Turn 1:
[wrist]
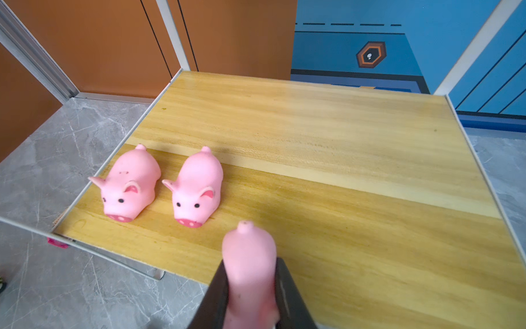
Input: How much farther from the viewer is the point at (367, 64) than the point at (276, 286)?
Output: about 27.3 centimetres
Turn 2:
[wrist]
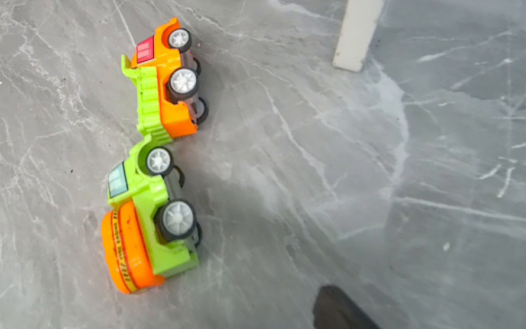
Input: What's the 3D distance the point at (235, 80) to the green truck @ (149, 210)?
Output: about 7.7 centimetres
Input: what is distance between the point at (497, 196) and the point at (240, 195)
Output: about 9.3 centimetres
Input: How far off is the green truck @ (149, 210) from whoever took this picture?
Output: about 14.9 centimetres
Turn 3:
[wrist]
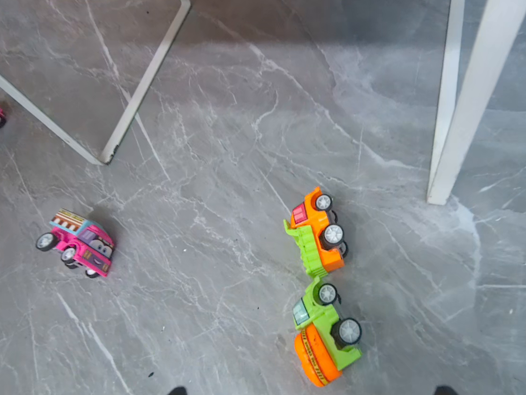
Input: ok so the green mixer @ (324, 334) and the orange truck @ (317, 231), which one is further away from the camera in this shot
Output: the orange truck
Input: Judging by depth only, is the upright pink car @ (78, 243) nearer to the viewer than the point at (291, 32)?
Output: yes
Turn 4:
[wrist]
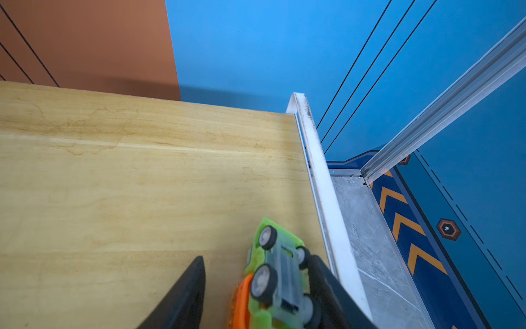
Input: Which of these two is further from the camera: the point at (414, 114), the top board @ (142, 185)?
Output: the point at (414, 114)
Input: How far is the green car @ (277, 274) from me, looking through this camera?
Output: about 7.6 centimetres
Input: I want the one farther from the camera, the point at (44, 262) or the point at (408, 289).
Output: the point at (408, 289)
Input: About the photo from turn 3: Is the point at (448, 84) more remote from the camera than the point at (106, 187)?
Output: no
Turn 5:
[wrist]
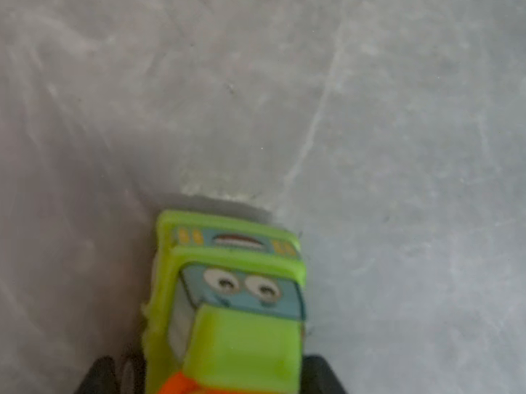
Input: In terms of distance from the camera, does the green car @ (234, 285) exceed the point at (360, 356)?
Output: no
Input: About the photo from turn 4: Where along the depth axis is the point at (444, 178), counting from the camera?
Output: about 44.3 centimetres
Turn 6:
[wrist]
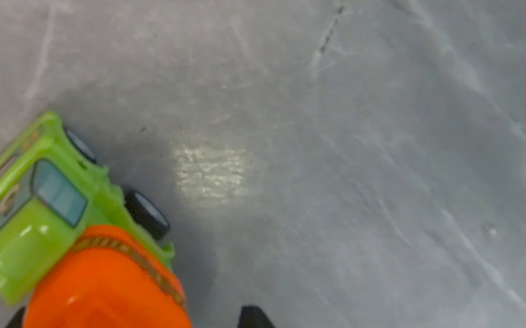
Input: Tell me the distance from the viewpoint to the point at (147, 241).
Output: about 8.8 centimetres
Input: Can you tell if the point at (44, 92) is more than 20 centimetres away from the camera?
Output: no
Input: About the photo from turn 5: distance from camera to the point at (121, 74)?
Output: about 8.8 centimetres
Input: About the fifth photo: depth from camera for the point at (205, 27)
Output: about 9.2 centimetres
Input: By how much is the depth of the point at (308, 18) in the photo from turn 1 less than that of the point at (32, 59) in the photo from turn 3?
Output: 11.6 centimetres
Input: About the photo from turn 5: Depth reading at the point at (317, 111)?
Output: about 10.8 centimetres
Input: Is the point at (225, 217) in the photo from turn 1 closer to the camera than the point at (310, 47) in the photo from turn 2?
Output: yes
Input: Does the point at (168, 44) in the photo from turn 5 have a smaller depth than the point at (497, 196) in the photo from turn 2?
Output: yes
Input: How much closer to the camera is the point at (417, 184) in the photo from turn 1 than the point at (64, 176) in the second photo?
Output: 3.2 centimetres
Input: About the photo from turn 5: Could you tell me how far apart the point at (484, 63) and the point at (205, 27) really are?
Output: about 7.3 centimetres
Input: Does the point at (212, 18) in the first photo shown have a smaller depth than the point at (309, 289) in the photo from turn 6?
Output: no
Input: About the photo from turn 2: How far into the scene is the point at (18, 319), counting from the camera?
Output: about 15.9 centimetres
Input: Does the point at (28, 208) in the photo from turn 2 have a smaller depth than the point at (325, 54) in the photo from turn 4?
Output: yes
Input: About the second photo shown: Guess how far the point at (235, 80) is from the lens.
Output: about 19.5 centimetres
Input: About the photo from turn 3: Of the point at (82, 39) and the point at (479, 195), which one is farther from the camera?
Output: the point at (82, 39)
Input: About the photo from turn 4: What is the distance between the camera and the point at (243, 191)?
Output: about 13.6 centimetres
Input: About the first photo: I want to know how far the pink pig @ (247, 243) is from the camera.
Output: about 8.5 centimetres
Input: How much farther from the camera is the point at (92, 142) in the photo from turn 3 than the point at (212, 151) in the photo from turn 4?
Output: 18.2 centimetres
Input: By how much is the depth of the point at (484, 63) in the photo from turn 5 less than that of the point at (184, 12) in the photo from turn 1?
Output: 20.5 centimetres
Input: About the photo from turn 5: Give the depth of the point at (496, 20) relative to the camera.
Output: about 12.2 centimetres
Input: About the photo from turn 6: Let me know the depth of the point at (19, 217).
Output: about 6.5 centimetres
